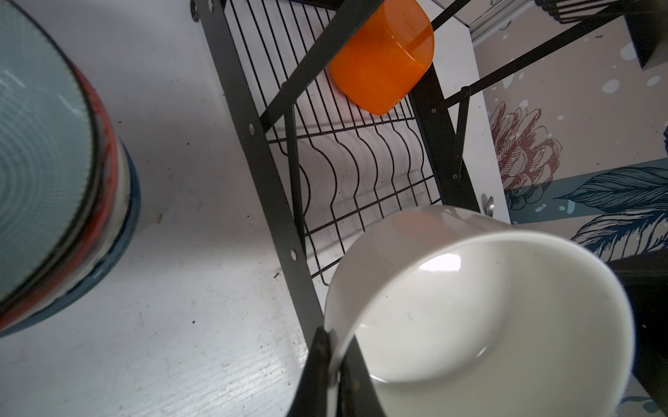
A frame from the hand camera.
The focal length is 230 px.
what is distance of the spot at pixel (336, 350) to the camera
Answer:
2.9 in
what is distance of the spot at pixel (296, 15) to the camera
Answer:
11.1 in
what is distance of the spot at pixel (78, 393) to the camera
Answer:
5.8 in
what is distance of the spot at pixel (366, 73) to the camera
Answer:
10.4 in
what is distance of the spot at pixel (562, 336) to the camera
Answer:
4.4 in
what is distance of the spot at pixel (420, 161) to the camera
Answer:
14.6 in
